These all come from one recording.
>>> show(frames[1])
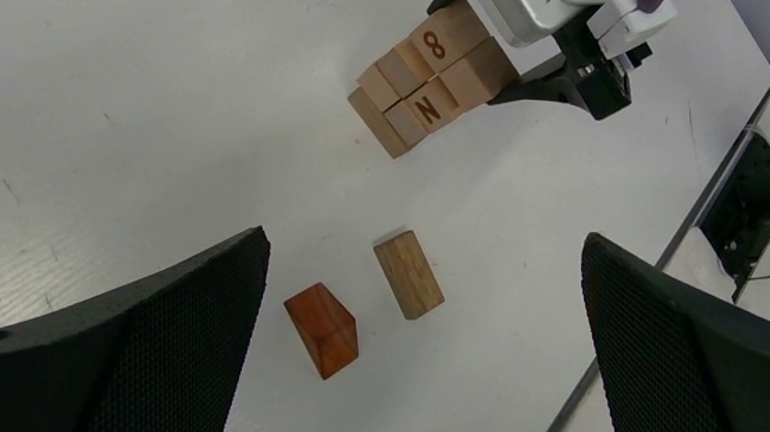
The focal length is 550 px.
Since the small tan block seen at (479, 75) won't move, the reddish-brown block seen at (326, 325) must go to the right in the image to meet it.
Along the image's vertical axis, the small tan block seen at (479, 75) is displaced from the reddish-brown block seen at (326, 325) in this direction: up.
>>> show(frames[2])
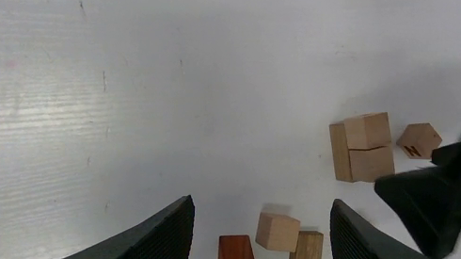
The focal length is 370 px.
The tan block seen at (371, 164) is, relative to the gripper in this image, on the right.
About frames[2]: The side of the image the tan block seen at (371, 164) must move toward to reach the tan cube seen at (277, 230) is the left.
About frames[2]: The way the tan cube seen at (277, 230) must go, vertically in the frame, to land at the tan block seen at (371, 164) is up.
